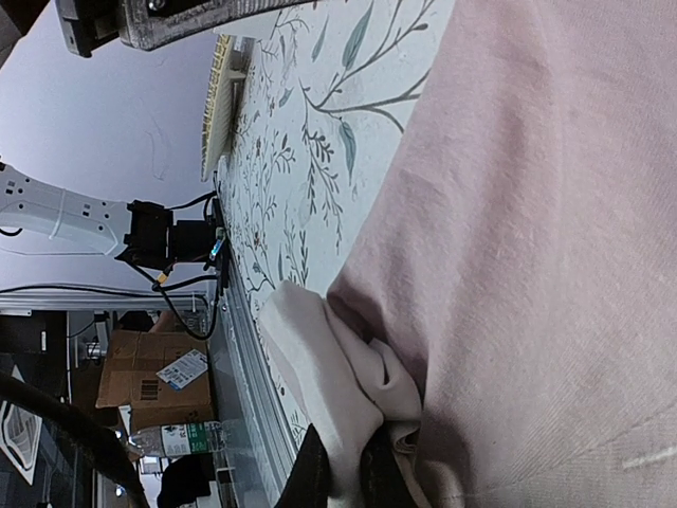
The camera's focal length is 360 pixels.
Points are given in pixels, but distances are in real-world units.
Euclidean the point at column 245, row 344–the point at column 299, row 339 ... 26.3 cm
the point at column 94, row 149 depth value ... 56.7 cm
closer to camera (the point at column 515, row 336 vs the point at column 245, row 344) ... the point at column 515, row 336
the point at column 456, row 28 depth ... 7.4 cm
d(the point at column 156, row 360, the point at column 189, row 396) ... 14.0 cm
the point at column 299, row 339 distance from lens ... 9.0 cm
the point at column 189, row 396 camera range ... 69.2 cm
